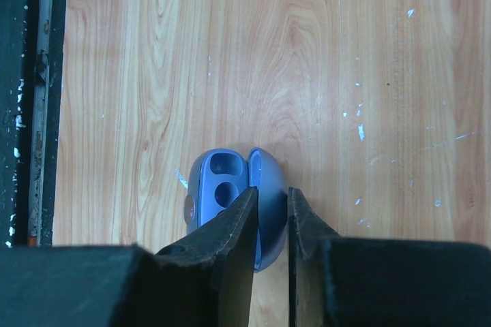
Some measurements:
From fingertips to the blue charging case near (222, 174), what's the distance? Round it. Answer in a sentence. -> From the fingertips, the distance to the blue charging case comes to 0.03 m.
